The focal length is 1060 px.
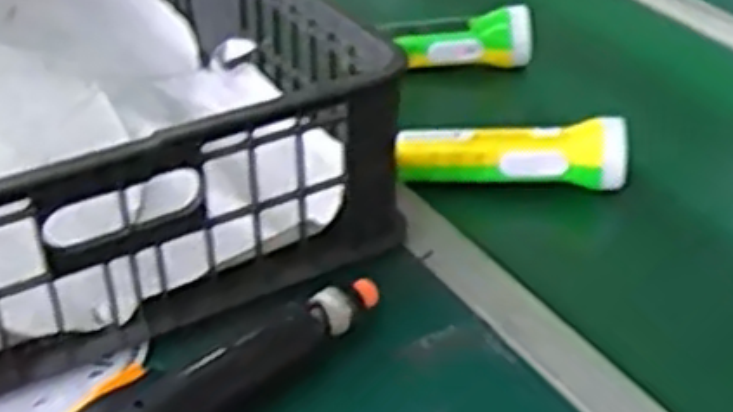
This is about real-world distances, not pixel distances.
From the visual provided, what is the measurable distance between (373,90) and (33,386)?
270 millimetres

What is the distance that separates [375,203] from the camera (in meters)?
0.718

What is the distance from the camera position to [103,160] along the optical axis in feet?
1.906

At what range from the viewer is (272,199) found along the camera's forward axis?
66.7 cm

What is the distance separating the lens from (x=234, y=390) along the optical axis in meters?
0.592

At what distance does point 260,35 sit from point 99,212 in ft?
1.035

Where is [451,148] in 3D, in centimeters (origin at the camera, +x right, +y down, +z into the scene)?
(6.6, -4.4, 81.6)

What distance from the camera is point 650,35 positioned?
58.42 inches

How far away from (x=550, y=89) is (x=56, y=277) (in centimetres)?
52.7

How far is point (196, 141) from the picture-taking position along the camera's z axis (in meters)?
0.613

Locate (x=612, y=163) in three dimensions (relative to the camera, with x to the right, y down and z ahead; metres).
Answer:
(0.185, -0.031, 0.792)

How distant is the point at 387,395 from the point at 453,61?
17.63 inches

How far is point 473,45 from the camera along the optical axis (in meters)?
0.977

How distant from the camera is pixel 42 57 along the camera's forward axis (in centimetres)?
99.7

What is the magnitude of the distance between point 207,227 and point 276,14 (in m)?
0.250

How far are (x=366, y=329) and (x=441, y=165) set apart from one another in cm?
20.3

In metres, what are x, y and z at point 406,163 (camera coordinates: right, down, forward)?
(0.031, -0.032, 0.813)

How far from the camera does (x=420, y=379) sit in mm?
618
